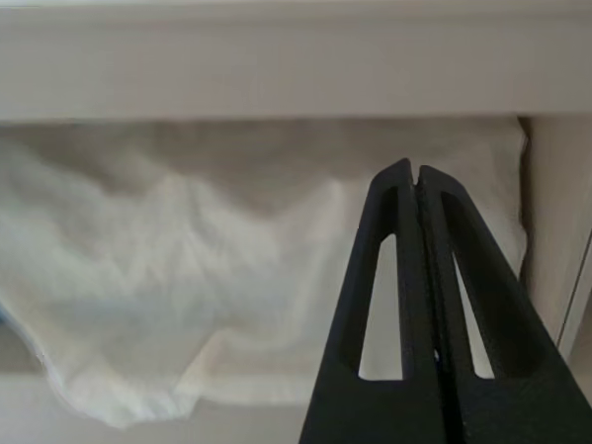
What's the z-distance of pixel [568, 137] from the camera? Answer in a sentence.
The depth of pixel [568, 137] is 593mm.

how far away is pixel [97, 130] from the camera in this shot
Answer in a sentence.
Pixel [97, 130] has a depth from the camera of 855mm.

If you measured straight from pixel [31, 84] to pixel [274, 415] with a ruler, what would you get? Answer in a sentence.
A straight line from pixel [31, 84] to pixel [274, 415] would be 531mm long.

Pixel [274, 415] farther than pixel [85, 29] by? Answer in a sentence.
Pixel [274, 415] sits deeper in the scene than pixel [85, 29], by 385mm.

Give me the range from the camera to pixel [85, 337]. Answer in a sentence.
Pixel [85, 337] has a depth from the camera of 833mm.

